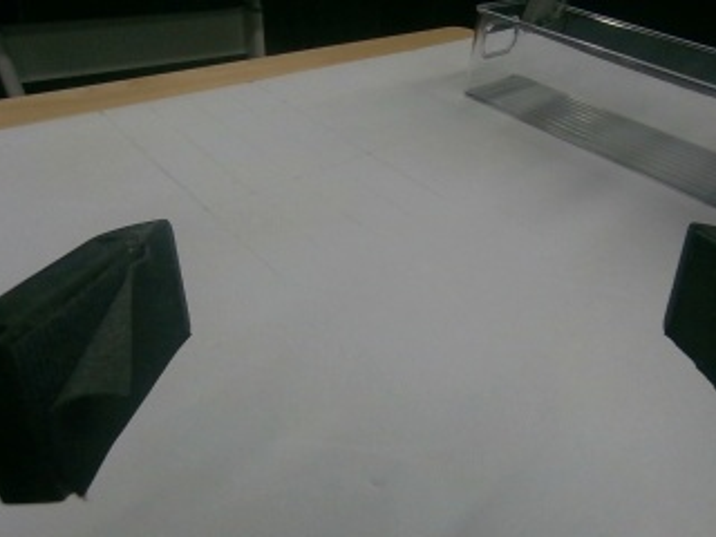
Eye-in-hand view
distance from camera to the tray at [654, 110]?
about 34.1 centimetres

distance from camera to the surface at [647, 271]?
about 26.1 centimetres

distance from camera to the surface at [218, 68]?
about 49.1 centimetres

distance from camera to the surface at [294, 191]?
about 30.2 centimetres

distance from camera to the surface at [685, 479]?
about 16.8 centimetres

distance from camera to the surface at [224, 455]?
about 17.2 centimetres

